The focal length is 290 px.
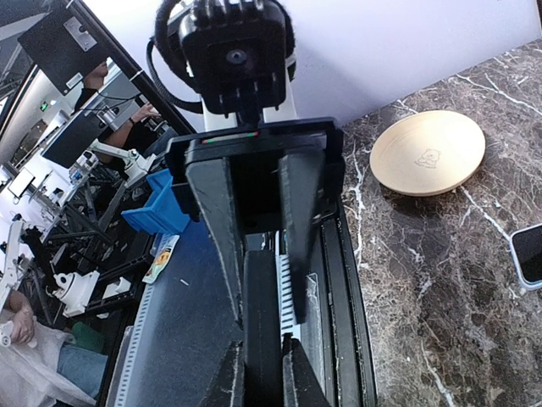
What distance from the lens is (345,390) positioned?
0.897 feet

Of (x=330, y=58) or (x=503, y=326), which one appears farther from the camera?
(x=330, y=58)

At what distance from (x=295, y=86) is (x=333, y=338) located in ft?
1.727

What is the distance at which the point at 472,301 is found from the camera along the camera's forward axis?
0.253 meters

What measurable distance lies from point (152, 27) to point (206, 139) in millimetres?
573

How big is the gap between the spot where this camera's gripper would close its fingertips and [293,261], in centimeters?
4.2

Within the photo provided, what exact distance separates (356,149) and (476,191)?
0.261 metres

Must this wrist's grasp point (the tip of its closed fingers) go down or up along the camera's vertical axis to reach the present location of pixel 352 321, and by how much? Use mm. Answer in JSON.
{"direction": "down", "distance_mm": 95}

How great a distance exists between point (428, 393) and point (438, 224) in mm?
217

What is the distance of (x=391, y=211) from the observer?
1.329 feet

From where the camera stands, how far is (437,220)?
0.348 meters

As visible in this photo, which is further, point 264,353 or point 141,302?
point 141,302

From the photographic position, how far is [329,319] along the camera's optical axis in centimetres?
35.1

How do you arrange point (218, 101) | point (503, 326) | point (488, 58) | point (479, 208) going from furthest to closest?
point (488, 58) → point (479, 208) → point (503, 326) → point (218, 101)

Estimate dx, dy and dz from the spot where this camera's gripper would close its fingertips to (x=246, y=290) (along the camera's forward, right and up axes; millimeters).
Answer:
(7, -6, 21)

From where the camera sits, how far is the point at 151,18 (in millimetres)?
526

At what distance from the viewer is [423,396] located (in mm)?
221

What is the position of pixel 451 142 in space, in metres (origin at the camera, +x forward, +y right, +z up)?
(0.401, 0.310, 0.100)

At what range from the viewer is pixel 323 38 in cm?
54.9

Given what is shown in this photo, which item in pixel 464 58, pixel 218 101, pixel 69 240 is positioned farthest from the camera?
pixel 69 240

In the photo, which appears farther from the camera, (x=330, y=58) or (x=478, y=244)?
(x=330, y=58)

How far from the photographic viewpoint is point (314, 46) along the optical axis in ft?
1.837

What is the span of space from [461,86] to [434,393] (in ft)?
1.869

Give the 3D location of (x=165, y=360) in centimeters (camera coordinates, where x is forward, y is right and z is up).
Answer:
(45.4, -17.7, -28.3)

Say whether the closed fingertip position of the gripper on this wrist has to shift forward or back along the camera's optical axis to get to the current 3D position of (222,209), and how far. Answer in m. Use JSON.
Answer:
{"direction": "forward", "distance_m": 0.035}

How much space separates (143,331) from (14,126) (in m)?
4.986

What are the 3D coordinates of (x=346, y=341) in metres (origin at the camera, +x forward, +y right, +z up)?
(0.316, 0.101, -0.166)
